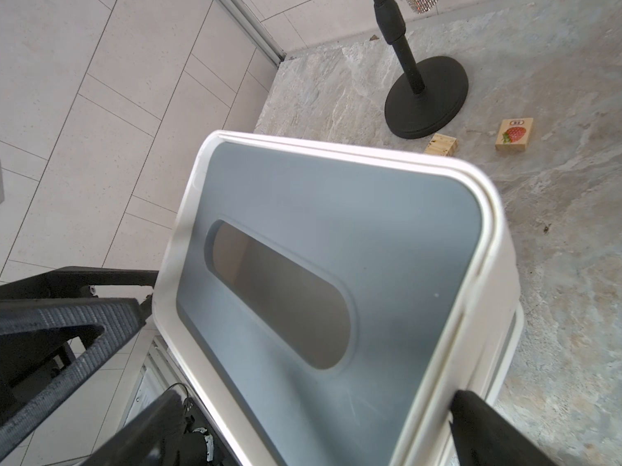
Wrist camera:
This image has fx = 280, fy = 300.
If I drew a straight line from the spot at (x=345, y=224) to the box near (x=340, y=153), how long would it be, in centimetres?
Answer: 3.1 cm
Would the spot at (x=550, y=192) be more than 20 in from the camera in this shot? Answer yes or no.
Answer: no
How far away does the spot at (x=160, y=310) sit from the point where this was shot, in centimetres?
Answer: 20.2 cm
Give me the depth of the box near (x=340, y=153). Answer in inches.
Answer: 4.9 in
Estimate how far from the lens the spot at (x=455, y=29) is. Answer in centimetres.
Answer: 41.9 cm
